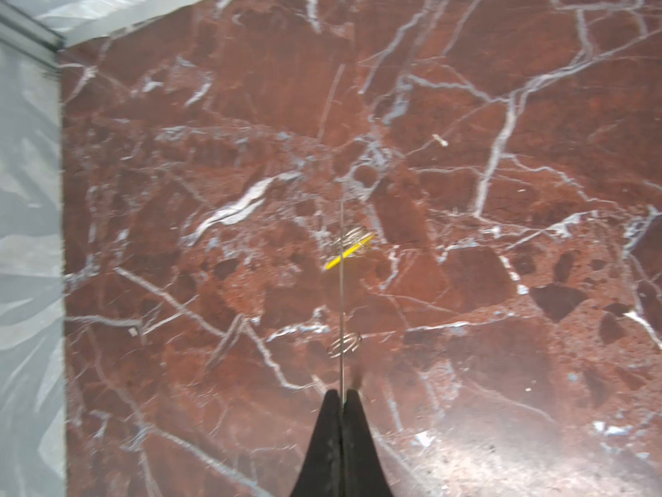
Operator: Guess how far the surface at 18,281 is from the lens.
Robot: Roughly 332 mm.
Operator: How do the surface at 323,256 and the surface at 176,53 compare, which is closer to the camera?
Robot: The surface at 323,256 is closer to the camera.
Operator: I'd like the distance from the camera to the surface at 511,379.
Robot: It's about 184 mm away.
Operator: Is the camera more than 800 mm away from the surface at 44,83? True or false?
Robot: false
